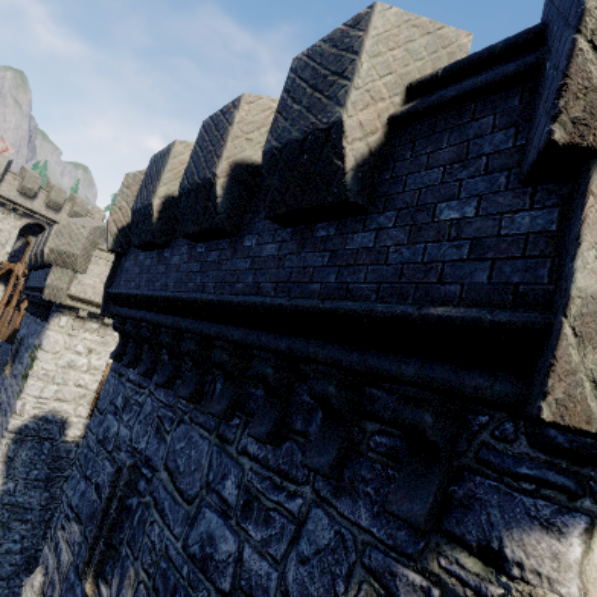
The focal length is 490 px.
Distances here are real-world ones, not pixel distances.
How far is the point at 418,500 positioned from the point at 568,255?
1809 millimetres

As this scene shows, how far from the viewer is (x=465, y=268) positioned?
9.98ft

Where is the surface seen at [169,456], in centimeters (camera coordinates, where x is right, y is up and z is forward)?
(-172, -209, 676)

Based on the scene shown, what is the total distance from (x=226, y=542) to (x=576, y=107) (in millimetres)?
4830

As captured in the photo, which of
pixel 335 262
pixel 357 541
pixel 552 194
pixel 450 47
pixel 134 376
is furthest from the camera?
pixel 134 376

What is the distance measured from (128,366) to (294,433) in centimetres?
521

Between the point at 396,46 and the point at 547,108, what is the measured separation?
2.11 m

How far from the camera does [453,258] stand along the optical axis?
10.3 ft

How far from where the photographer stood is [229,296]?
18.3 ft

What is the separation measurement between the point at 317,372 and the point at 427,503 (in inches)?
53.1

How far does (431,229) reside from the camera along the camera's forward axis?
11.1 feet

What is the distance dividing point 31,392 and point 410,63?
19.2 m

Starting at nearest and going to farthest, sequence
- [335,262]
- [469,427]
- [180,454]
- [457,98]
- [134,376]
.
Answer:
[469,427]
[457,98]
[335,262]
[180,454]
[134,376]

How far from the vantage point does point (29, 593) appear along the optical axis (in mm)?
9342

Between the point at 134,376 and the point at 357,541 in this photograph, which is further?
the point at 134,376

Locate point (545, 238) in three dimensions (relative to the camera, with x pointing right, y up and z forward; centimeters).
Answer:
(137, 34, 265)

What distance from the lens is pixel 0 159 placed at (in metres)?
38.0

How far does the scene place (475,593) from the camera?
9.55 ft

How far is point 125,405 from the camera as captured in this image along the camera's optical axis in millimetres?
8861

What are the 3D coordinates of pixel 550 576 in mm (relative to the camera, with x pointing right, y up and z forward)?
(1352, -1477, 2687)

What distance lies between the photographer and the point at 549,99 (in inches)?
97.8

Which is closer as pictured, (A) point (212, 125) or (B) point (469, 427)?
(B) point (469, 427)
